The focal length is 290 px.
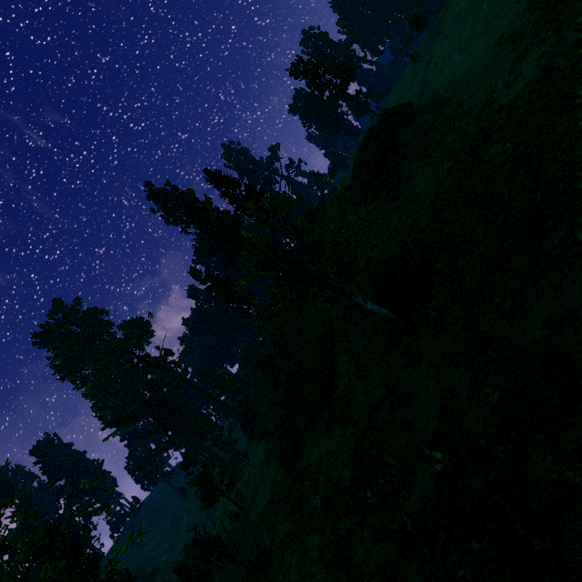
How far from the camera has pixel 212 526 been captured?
2466 inches

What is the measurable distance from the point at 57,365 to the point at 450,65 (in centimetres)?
10481

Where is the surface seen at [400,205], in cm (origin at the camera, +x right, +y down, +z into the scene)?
(963, -747, 2556)

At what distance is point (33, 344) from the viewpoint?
78.1 meters

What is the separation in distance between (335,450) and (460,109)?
1074 inches

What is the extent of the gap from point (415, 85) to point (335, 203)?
5781cm

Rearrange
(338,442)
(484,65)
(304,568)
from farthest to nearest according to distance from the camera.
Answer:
(484,65)
(338,442)
(304,568)

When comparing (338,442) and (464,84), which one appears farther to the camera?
(464,84)

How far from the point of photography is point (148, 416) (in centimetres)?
6994

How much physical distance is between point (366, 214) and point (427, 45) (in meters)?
56.7

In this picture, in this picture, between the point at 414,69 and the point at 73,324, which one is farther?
the point at 73,324

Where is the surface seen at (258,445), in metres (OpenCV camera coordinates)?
(-6.38, 30.47, 57.53)

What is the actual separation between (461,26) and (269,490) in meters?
68.1

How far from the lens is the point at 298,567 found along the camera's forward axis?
14.4 m

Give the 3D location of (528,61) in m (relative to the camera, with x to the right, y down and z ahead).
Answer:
(15.09, -14.57, 18.47)

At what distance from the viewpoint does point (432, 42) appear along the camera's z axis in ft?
188

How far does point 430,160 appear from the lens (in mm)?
23766

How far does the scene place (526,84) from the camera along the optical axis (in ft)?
54.9

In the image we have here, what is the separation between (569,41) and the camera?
606 inches

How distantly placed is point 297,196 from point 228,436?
63837 mm

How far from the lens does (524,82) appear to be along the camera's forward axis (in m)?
17.4

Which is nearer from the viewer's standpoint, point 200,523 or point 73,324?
point 200,523

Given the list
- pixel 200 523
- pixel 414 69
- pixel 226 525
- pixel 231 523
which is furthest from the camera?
pixel 200 523
